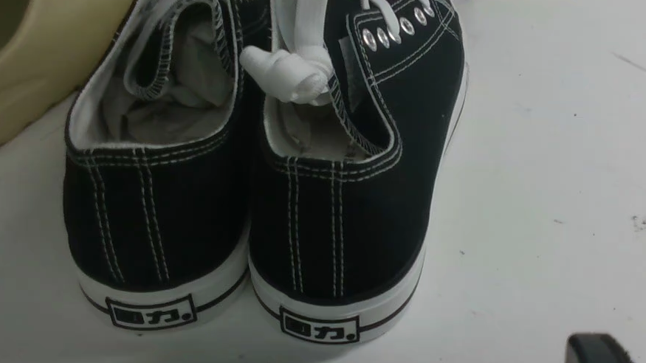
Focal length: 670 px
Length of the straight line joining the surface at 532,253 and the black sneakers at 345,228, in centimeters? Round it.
Approx. 12 cm

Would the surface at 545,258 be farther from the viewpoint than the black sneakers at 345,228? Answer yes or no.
Yes

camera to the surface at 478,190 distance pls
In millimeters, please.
Approx. 335 mm

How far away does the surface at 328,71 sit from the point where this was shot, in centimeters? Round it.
Approx. 26 cm

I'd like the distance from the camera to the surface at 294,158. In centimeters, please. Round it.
Approx. 21 cm

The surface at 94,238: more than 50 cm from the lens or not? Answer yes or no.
No

